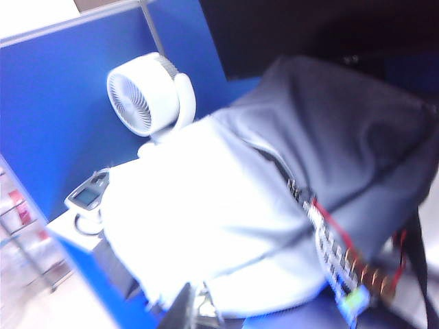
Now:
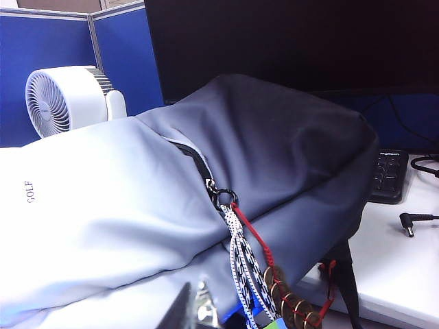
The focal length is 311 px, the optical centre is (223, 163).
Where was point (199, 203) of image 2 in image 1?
[285, 201]
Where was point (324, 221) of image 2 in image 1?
[393, 205]
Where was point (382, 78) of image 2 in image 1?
out of view
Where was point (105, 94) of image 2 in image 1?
[173, 80]
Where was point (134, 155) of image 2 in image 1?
[223, 159]
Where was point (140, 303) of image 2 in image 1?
[256, 279]
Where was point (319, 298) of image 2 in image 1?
[394, 261]
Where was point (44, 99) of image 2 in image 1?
[125, 94]
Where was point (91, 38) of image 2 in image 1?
[147, 22]
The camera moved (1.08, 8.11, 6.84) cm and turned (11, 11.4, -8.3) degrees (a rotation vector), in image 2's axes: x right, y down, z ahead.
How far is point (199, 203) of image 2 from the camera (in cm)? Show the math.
Same point in image 1: (285, 201)
Lens distortion: small
Without the rotation = (285, 201) rotated by (-11, -11.4, 8.3) degrees = (213, 267)
Parallax in y = 267 − 203 = 64 px
Pixels from centre = 267 − 163 = 104 px
Depth = (focal length × move down − pixels from centre × move ahead) / parallax = (311 × 8.11 − 104 × 6.84) / 64 = (2522.21 − 711.36) / 64 = 1810.85 / 64 = 28.3 cm
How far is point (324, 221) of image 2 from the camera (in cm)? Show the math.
Same point in image 1: (393, 205)
Lens distortion: small
Without the rotation = (393, 205) rotated by (-11, -11.4, 8.3) degrees = (314, 281)
Parallax in y = 281 − 221 = 60 px
Pixels from centre = 281 − 163 = 118 px
Depth = (focal length × move down − pixels from centre × move ahead) / parallax = (311 × 8.11 − 118 × 6.84) / 60 = (2522.21 − 807.12) / 60 = 1715.09 / 60 = 28.6 cm
